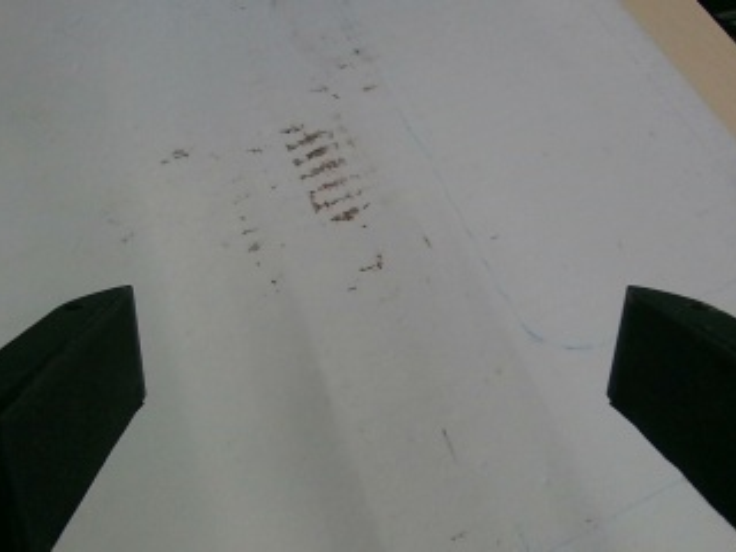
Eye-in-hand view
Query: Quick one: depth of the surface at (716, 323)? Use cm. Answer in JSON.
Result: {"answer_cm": 8.2}
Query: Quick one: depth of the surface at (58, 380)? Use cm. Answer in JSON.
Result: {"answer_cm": 6.5}
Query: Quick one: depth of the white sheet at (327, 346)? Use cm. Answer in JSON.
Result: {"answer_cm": 25.3}
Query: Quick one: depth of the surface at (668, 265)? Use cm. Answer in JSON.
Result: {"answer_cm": 30.1}
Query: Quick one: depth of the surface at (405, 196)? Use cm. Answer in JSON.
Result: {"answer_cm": 29.3}
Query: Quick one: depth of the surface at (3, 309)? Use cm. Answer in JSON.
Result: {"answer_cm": 23.6}
